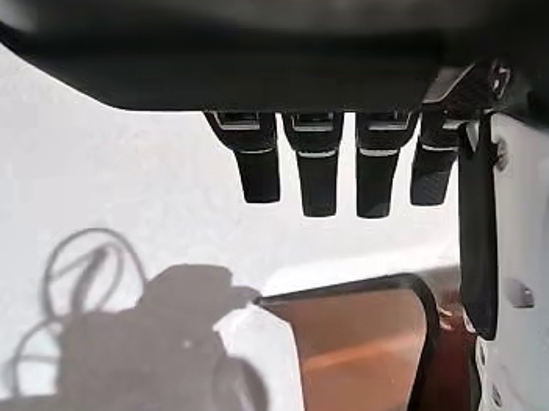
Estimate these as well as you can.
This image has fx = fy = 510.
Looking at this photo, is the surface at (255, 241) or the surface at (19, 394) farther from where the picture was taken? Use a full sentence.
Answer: Between the surface at (255, 241) and the surface at (19, 394), the one lying at greater depth is the surface at (255, 241).
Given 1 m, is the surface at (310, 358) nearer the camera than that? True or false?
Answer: true
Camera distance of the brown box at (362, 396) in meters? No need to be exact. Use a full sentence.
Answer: The estimated depth of the brown box at (362, 396) from the camera is 0.58 m.
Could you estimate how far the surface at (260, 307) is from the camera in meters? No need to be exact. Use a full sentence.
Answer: The surface at (260, 307) is at a depth of 0.58 m.
